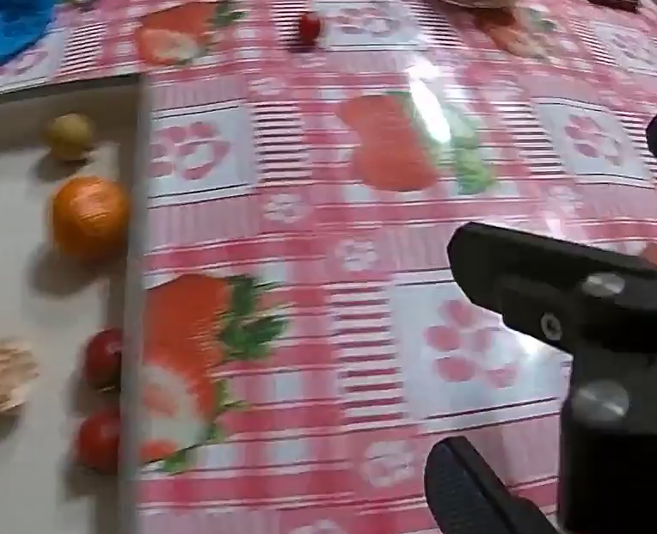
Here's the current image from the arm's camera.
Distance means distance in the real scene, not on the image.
I want to know how far pixel <352, 328> is from pixel <480, 190>. Tell me briefly.
They're about 10.8 centimetres apart.

How much depth separates pixel <352, 328> from pixel <480, 190>? Tell me briefly.
It's 4.9 centimetres farther away.

What's the distance between pixel <305, 188> and pixel <288, 182>? Tell me briefly.
It's about 0.9 centimetres.

Please identify which of pixel <385, 328> and pixel <288, 182> is nearest the camera. Tell me briefly.
Pixel <385, 328>, I think.

What's the difference between how far pixel <305, 188> is and how far pixel <303, 434> is from the camera? Tell me briefly.
The gap is 6.7 centimetres.

Estimate the distance from the camera to pixel <133, 437>. Tell me briefly.
Somewhere near 17.2 centimetres.

